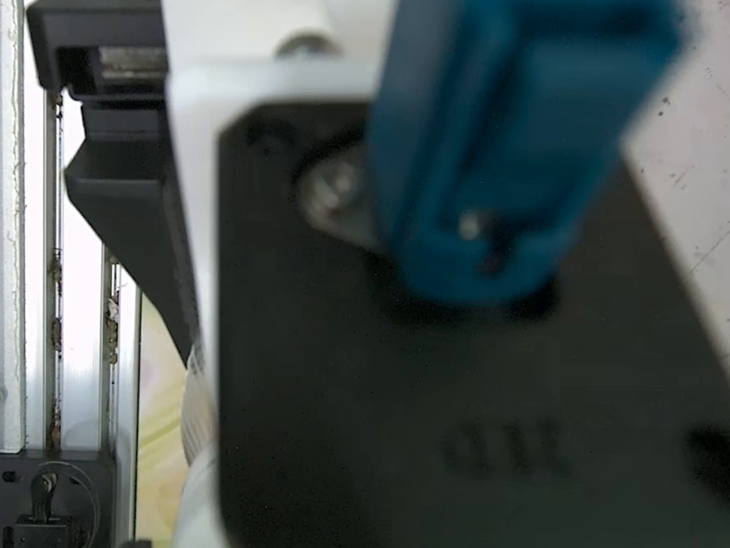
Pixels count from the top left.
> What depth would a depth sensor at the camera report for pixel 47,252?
~26.3 cm
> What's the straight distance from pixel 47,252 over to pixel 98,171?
~19.7 cm
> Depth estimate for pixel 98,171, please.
~10.3 cm
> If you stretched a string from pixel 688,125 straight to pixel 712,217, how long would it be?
~5.0 cm
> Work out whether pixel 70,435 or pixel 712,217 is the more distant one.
pixel 712,217
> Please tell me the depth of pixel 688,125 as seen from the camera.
~32.4 cm
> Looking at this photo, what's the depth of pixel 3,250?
~25.6 cm
